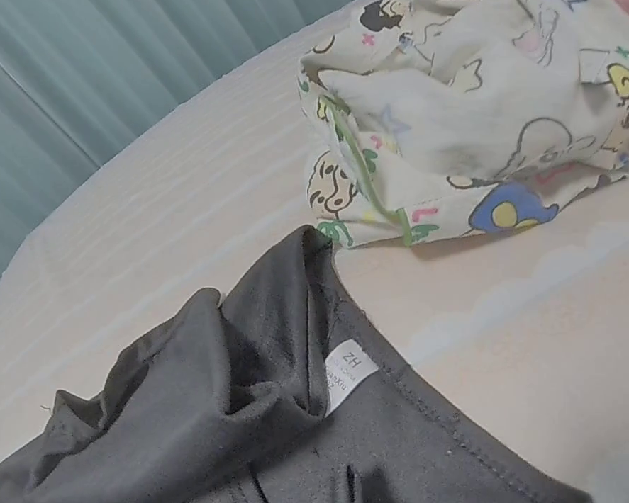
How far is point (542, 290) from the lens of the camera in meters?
0.136

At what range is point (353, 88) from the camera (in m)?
0.190

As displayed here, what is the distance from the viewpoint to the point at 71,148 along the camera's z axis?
140.0cm

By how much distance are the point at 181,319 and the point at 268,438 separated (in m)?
0.109

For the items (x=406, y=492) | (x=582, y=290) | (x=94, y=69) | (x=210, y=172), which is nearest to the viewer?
(x=406, y=492)

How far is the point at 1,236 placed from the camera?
1.484 metres

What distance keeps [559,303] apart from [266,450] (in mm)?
126

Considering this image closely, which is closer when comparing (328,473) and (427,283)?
(328,473)

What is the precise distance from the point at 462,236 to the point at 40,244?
0.973 metres

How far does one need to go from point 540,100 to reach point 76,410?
258 mm

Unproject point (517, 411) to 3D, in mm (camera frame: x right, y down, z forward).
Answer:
(69, 48, 105)

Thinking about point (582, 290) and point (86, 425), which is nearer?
point (582, 290)

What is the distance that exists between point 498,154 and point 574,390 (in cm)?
9.4

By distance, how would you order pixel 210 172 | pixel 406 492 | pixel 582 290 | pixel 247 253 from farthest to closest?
1. pixel 210 172
2. pixel 247 253
3. pixel 582 290
4. pixel 406 492

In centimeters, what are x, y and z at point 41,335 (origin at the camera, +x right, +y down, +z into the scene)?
(-31.1, 7.8, 34.4)

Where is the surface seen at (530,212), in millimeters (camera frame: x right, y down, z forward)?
(96, -22, 158)

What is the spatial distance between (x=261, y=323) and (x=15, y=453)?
0.231 metres

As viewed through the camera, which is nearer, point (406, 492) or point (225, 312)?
point (406, 492)

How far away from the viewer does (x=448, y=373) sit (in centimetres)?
12.7

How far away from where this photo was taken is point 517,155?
5.72 inches

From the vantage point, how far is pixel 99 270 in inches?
15.01

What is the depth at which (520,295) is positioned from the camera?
0.138 metres

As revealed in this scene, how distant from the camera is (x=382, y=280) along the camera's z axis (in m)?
0.177
